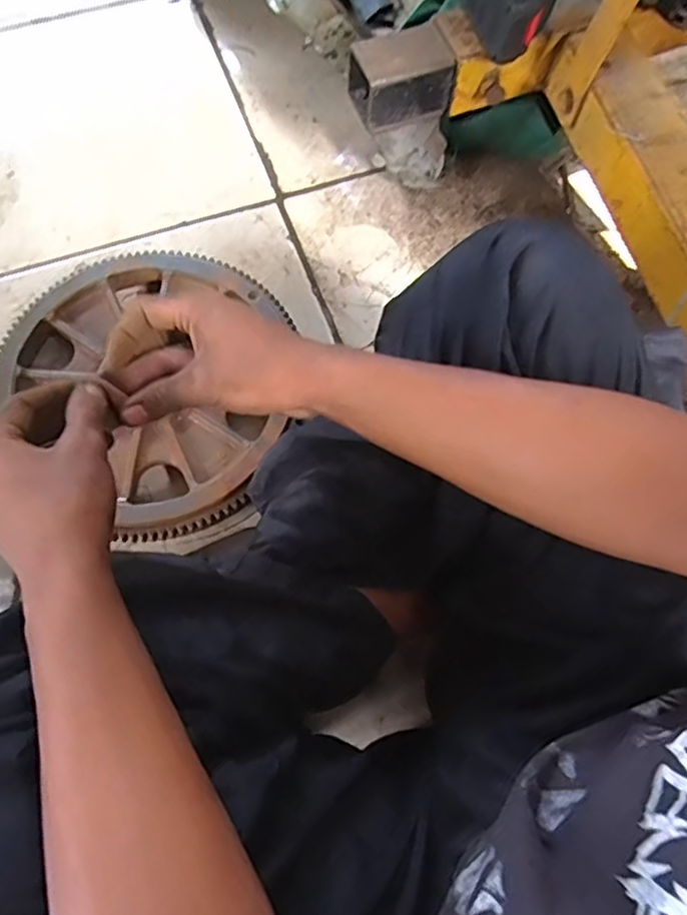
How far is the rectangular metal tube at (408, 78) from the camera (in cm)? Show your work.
Opposite edges: (348, 91), (456, 61)
Physical span ≈ 12.2 cm
Span in the image = √((456 - 348)² + (91 - 61)²) = 112 px
Focal length ≈ 620 px
Depth = focal length · physical span / span in the image = 620 · 12.2 / 112 = 67.5 cm
